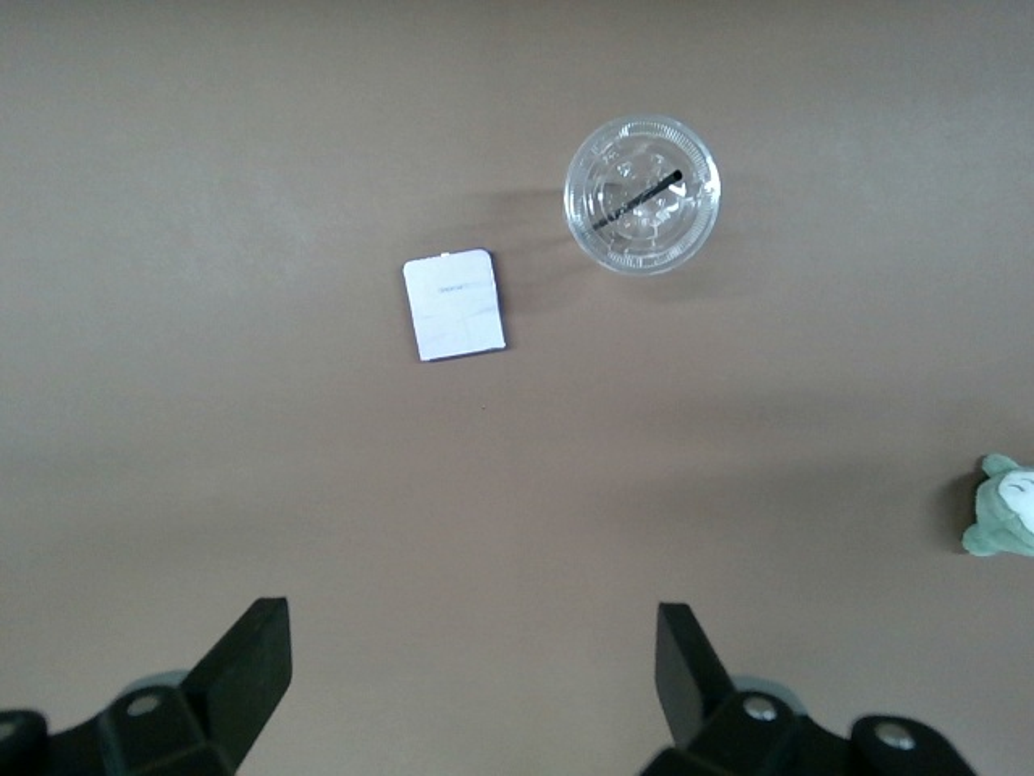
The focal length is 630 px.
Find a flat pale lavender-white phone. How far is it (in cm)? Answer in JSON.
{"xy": [454, 306], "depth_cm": 53.3}
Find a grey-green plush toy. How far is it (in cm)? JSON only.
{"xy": [1002, 510], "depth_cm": 52.6}
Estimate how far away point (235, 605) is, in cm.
58.8
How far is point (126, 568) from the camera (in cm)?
58.2
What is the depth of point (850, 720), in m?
0.611
